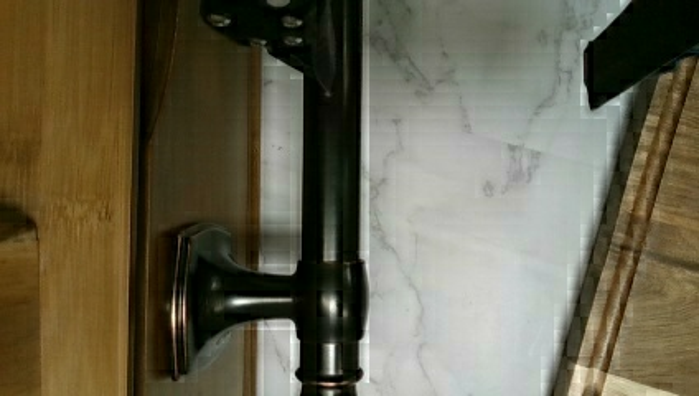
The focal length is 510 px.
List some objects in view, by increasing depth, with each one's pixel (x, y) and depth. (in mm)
1. wooden cutting board: [20, 363], 131 mm
2. brown wooden board: [68, 66], 140 mm
3. dark bronze towel bar: [325, 297], 175 mm
4. brown wooden board: [200, 134], 189 mm
5. brown wooden board: [656, 345], 230 mm
6. wooden cutting board: [635, 330], 231 mm

